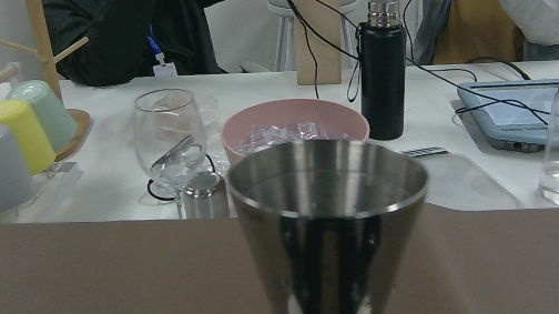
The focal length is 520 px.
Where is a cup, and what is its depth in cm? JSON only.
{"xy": [59, 124], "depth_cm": 69.3}
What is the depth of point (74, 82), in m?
1.142
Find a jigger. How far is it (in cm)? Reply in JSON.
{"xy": [308, 224], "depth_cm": 13.6}
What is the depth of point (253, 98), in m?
1.026
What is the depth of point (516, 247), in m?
0.436
